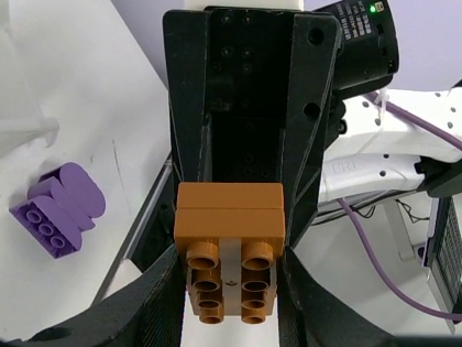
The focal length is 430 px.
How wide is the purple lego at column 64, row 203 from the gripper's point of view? 7.9cm
